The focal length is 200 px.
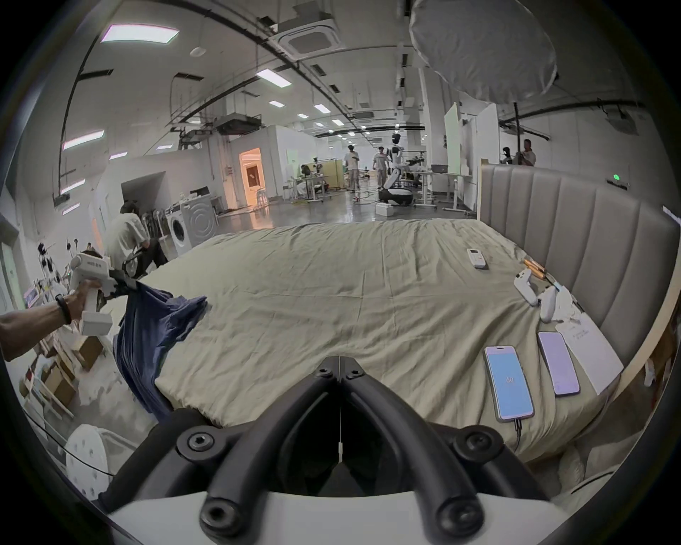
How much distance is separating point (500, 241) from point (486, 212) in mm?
313

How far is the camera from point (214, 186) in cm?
662.3

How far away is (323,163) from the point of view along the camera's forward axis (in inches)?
272.56

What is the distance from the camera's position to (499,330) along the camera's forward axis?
1.071 ft

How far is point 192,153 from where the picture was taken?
18.238ft

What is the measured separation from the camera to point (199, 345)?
38.3cm

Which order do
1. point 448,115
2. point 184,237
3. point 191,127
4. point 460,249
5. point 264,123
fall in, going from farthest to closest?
point 264,123
point 191,127
point 448,115
point 184,237
point 460,249

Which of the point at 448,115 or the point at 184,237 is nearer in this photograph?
the point at 184,237

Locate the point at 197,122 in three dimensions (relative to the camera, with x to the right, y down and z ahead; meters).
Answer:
(-5.270, -5.499, 4.710)

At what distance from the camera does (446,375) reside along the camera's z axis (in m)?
0.276

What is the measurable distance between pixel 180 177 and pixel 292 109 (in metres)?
5.010

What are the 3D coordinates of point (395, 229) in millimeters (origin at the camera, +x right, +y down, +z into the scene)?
(274, -217, 971)

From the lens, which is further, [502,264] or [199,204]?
[199,204]

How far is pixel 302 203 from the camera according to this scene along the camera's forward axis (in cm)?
582.1

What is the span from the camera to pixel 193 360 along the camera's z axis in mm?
339

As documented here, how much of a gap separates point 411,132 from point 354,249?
7896 mm

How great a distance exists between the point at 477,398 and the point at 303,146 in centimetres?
869.2

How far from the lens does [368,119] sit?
21.029 ft

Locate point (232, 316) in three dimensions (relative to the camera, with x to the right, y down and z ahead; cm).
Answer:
(-28.6, 11.5, 47.5)

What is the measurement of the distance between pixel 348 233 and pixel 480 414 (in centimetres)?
89.7

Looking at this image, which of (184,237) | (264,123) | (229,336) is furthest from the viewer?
(264,123)

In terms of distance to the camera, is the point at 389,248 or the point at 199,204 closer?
the point at 389,248

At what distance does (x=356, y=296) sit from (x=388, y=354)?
20.0cm
